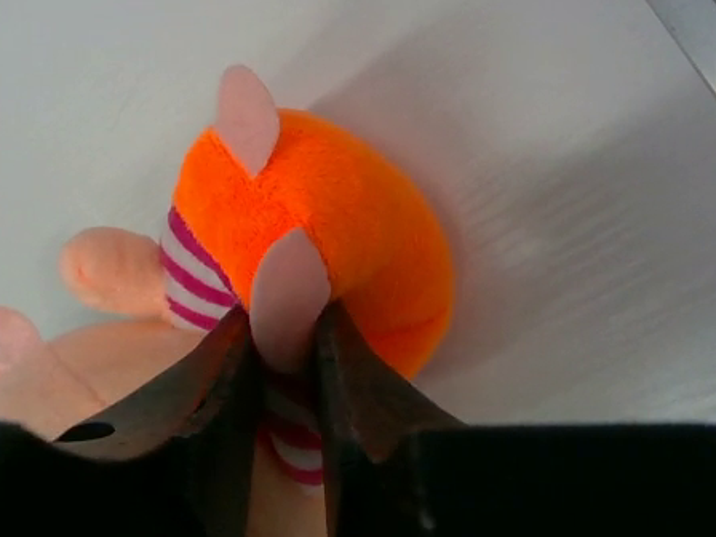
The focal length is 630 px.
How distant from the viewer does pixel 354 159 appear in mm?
142

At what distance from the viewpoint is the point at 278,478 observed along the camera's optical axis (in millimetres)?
134

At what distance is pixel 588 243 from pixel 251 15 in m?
0.128

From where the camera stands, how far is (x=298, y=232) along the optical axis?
0.420 ft

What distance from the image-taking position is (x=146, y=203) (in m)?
0.219

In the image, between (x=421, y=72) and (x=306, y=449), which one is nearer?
(x=306, y=449)

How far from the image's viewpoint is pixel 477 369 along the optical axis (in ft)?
0.633

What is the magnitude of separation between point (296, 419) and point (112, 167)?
13.6cm

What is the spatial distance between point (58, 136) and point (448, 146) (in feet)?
0.475

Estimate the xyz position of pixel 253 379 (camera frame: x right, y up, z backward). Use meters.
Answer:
(-0.020, -0.021, -0.123)

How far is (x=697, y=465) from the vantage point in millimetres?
34

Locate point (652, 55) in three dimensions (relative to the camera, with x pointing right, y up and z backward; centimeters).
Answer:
(8.0, 5.8, -17.4)

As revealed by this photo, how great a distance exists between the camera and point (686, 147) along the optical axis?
17.3 centimetres

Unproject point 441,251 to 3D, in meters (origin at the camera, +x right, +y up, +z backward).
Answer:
(0.021, 0.004, -0.162)

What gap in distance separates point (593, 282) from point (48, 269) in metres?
0.190

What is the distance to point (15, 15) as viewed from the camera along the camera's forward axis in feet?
0.749

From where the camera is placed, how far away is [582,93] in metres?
0.179

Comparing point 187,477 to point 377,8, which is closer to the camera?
point 187,477

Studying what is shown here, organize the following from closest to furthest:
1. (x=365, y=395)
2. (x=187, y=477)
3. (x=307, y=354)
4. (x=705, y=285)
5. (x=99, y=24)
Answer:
(x=187, y=477) < (x=365, y=395) < (x=307, y=354) < (x=705, y=285) < (x=99, y=24)

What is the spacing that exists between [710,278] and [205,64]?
0.544 feet

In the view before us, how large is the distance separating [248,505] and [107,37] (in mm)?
177

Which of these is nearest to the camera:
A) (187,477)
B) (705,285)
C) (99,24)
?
(187,477)

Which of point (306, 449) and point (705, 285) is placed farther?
point (705, 285)
